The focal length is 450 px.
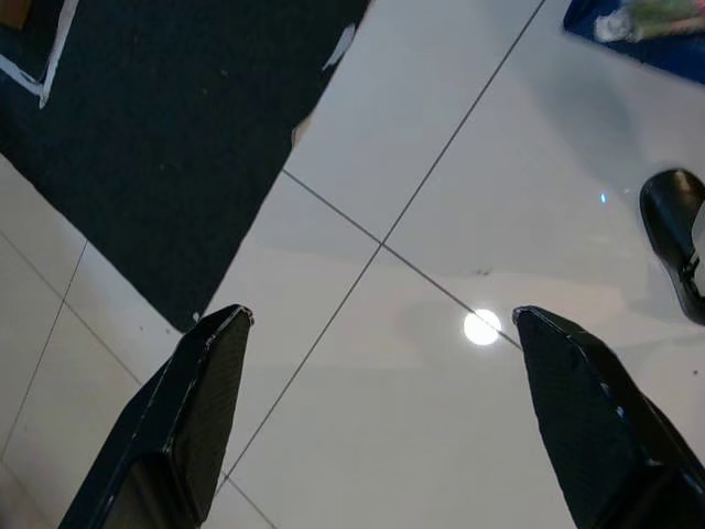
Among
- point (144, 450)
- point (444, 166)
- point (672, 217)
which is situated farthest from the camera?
point (444, 166)

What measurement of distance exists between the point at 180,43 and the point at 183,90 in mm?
84

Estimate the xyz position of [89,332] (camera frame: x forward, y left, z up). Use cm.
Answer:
(97.9, 58.5, -15.0)

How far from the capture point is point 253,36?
747 millimetres

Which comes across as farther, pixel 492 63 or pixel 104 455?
pixel 492 63

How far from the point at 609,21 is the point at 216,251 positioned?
2.270 feet

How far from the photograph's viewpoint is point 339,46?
27.27 inches

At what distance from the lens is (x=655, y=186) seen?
21.70 inches

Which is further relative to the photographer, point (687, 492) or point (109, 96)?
point (109, 96)

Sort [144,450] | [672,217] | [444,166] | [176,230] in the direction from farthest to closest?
[176,230] > [444,166] > [672,217] > [144,450]

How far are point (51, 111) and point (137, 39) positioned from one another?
0.908 feet

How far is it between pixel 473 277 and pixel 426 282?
7.0 cm

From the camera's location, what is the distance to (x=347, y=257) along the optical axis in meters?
0.73

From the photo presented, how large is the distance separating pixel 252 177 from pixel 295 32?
0.807 feet

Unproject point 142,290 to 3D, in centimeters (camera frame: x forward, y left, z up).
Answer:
(90.8, 43.3, -5.4)

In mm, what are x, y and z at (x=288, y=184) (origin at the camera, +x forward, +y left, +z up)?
(758, 114, 135)

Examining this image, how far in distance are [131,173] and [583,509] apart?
96.8 centimetres

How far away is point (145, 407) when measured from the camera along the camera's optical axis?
7.1cm

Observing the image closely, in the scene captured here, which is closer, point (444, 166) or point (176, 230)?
point (444, 166)

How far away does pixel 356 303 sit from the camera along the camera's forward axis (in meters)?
0.73

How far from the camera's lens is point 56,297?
1009 millimetres

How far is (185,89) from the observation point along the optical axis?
0.82m

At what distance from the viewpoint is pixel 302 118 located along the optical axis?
73.1 centimetres
